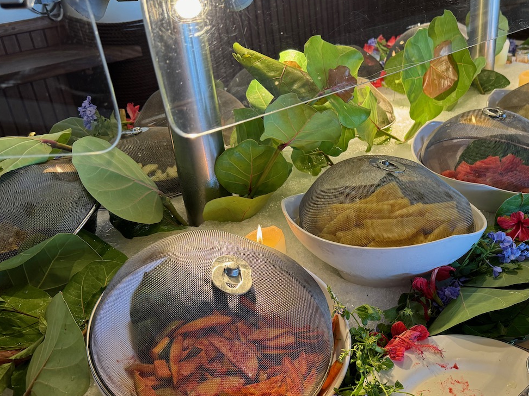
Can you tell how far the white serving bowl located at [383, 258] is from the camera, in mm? 964mm
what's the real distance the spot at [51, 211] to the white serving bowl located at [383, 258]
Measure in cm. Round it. 44cm
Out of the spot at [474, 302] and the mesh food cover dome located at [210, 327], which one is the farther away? the spot at [474, 302]
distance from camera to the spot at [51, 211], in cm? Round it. 98cm
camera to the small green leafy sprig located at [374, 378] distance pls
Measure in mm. 889mm
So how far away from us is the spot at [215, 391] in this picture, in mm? 803mm
